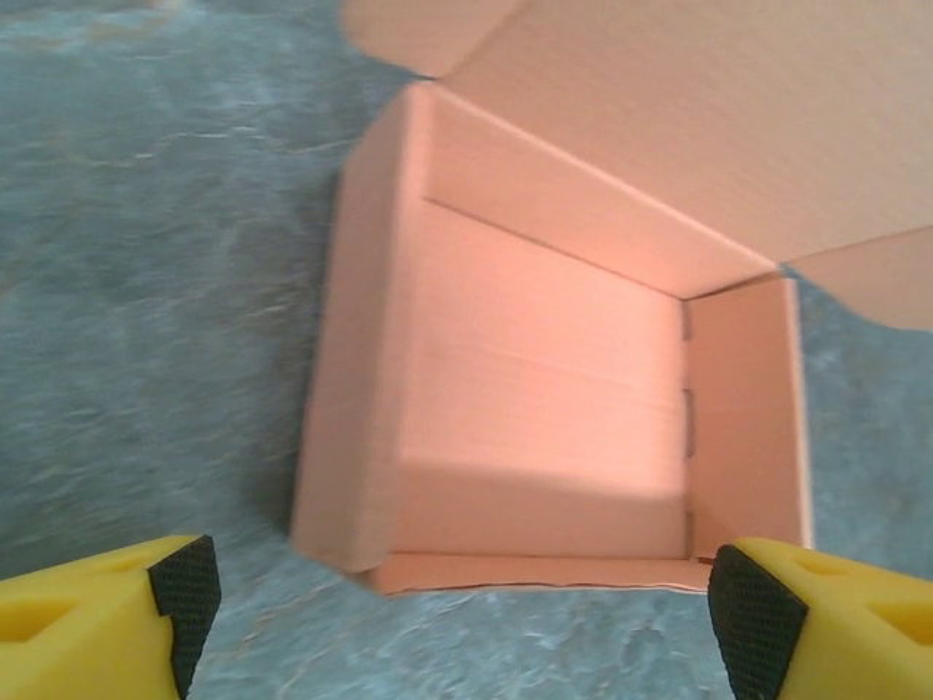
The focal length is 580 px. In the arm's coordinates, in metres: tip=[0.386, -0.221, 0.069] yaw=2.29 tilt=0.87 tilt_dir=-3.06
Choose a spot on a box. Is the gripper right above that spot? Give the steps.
Box: at (559, 387)
Spot straight below the gripper: (335, 535)
Error right in the image ≈ 0.074 m
Error up in the image ≈ 0.042 m
Image right, in the arm's axes = (cos(yaw), sin(yaw)) = (cos(2.29), sin(2.29)) = (-0.659, 0.752)
Image up, in the arm's axes = (-sin(yaw), cos(yaw)) = (-0.752, -0.659)
Move = error right × image right + error up × image up = 0.074 × (-0.659, 0.752) + 0.042 × (-0.752, -0.659) = (-0.080, 0.028) m
Target = tip + move = (0.386, -0.221) + (-0.080, 0.028) = (0.306, -0.193) m
Distance to move = √((-0.080)² + 0.028²) = 0.085 m
Lined up (within 0.02 m)? 0.085 ≥ 0.02, so no
